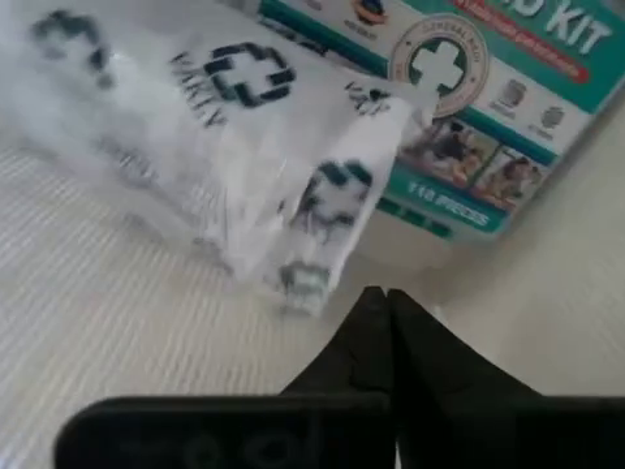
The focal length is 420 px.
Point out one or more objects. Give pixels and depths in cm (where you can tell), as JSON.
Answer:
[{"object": "white cross-printed packet", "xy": [233, 145]}, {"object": "green-white kit packet", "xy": [505, 119], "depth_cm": 16.3}]

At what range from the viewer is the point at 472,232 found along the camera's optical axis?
201mm

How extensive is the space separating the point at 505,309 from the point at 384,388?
0.153 metres

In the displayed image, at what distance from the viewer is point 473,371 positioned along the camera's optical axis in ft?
0.206

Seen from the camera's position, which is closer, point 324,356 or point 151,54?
point 324,356

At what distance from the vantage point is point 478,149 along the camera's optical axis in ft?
0.558

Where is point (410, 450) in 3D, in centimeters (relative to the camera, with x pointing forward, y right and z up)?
(7.7, 1.9, -4.1)

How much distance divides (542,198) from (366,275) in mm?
94

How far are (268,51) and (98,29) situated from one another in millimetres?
58

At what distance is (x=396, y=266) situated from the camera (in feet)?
0.756

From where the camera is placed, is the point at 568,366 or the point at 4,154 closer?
the point at 568,366

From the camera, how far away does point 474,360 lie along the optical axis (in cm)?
6.7

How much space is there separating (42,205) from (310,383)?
0.583 ft

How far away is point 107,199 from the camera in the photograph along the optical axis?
0.663ft

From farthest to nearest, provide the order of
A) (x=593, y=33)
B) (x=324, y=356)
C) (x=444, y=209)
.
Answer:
(x=444, y=209) → (x=593, y=33) → (x=324, y=356)

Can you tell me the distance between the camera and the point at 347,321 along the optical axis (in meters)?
0.085

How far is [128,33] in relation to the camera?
152 millimetres

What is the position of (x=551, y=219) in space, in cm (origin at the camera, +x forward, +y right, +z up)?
(18.2, 10.9, 0.7)
